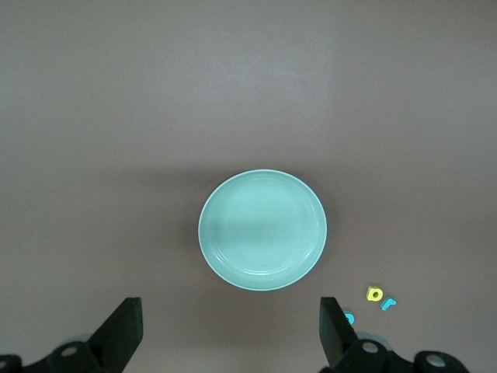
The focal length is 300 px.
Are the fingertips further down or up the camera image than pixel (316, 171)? Down.
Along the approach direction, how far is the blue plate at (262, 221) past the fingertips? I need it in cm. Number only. 31.8
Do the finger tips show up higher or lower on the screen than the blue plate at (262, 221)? Lower.
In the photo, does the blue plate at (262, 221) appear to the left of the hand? No.
